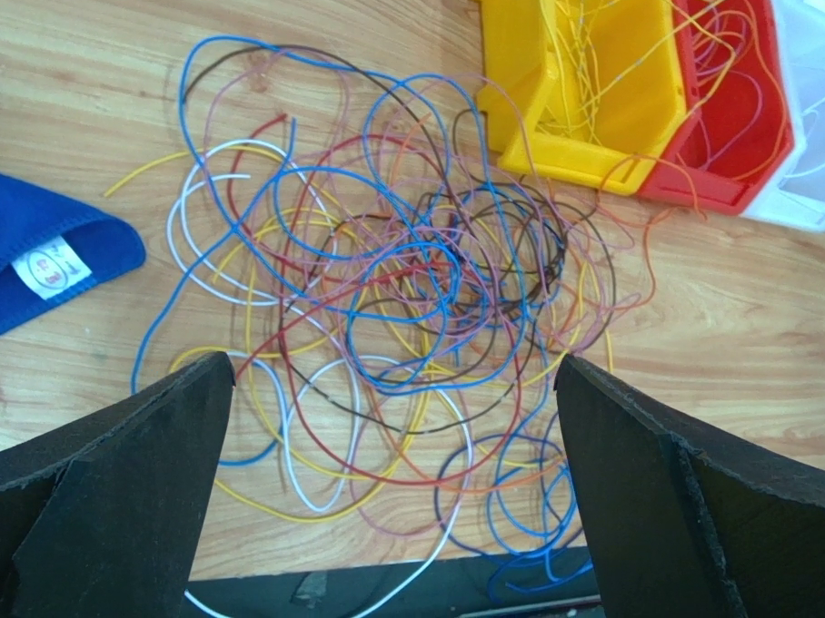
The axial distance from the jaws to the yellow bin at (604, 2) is 0.394 m.
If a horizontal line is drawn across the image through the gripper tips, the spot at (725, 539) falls below it.
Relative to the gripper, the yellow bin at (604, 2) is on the right.
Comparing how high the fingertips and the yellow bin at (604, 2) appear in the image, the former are lower.
